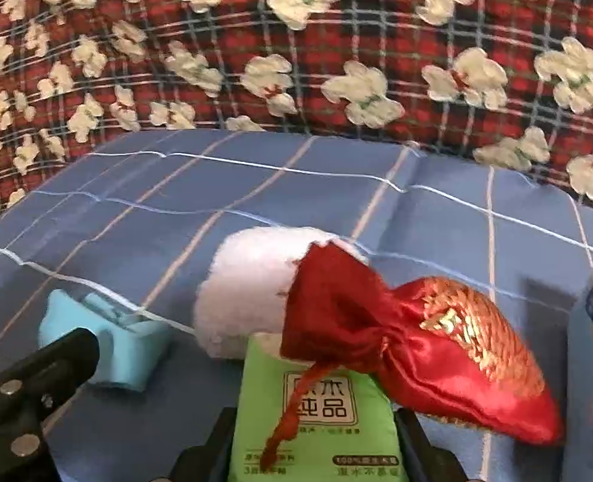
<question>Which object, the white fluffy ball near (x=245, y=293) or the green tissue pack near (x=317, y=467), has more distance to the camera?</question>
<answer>the white fluffy ball</answer>
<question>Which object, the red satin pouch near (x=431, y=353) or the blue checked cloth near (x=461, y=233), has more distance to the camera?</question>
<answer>the blue checked cloth</answer>
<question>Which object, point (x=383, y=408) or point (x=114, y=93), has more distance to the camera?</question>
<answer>point (x=114, y=93)</answer>
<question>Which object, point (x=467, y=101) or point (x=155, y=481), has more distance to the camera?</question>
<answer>point (x=467, y=101)</answer>
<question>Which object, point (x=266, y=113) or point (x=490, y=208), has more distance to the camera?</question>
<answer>point (x=266, y=113)</answer>
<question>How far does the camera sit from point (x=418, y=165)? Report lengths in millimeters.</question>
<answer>roughly 316 mm</answer>
